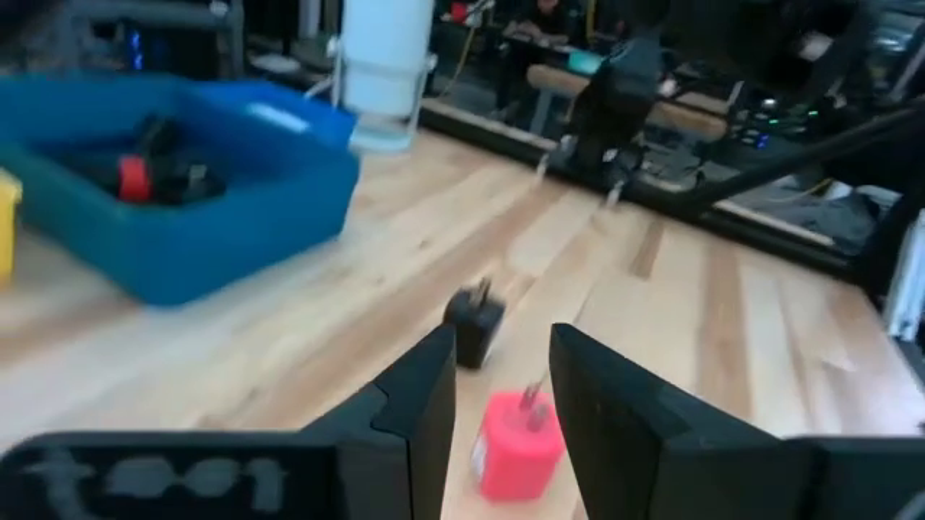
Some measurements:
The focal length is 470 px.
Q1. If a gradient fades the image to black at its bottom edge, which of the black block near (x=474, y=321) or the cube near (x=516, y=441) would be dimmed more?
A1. the cube

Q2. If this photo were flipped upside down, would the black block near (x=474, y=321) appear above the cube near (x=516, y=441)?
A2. no

